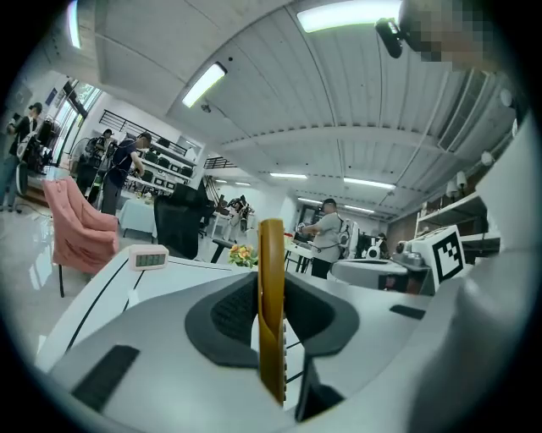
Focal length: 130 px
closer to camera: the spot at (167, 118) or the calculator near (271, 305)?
the calculator near (271, 305)

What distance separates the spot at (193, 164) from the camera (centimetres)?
approximately 308.2 centimetres

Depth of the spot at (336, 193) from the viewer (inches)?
approximately 188.8 inches

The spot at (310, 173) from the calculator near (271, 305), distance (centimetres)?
approximately 439.3 centimetres

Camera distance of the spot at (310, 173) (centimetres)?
approximately 402.7 centimetres

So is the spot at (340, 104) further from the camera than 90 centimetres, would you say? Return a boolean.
true

